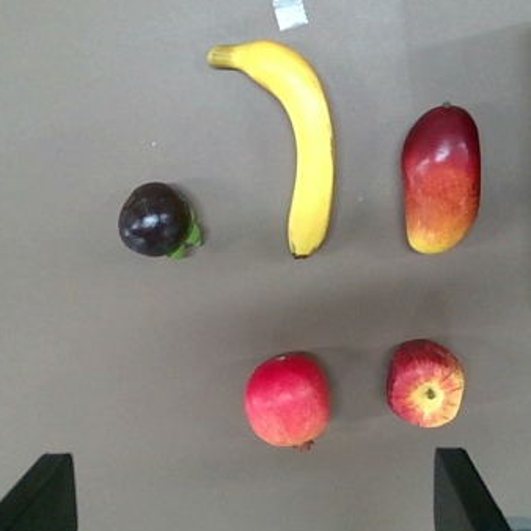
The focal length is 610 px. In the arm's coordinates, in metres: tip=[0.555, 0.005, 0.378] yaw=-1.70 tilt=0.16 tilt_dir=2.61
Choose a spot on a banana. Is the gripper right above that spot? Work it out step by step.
Banana: pixel (272, 63)
Spot straight below the gripper: (310, 212)
Gap right in the image ~ -0.027 m
Gap up in the image ~ 0.120 m
Image right, in the arm's axes = (cos(yaw), sin(yaw)) = (cos(-1.70), sin(-1.70)) = (-0.129, -0.992)
Image up, in the arm's axes = (-sin(yaw), cos(yaw)) = (0.992, -0.129)
Move = gap right * image right + gap up * image up = -0.027 * (-0.129, -0.992) + 0.120 * (0.992, -0.129) = (0.123, 0.011) m
Goal = tip + move = (0.555, 0.005) + (0.123, 0.011) = (0.678, 0.016) m
Distance to move = sqrt(0.123**2 + 0.011**2) = 0.123 m
Lined up (within 0.02 m)? 0.123 >= 0.02, so no
